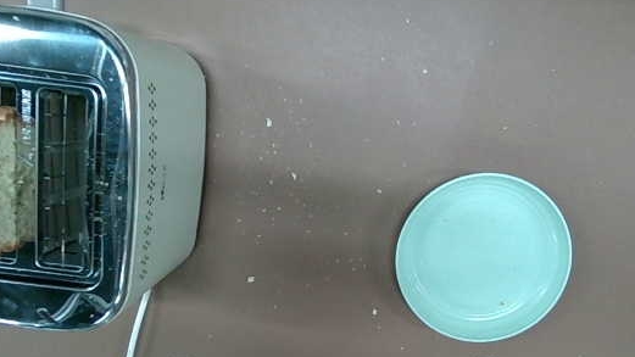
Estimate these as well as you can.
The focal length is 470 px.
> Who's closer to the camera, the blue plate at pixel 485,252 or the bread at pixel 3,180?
The bread.
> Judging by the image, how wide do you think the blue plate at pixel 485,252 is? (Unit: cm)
19.9 cm.
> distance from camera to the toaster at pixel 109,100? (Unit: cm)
34.3 cm.
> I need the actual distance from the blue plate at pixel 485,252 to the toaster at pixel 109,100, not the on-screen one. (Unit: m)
0.410 m.
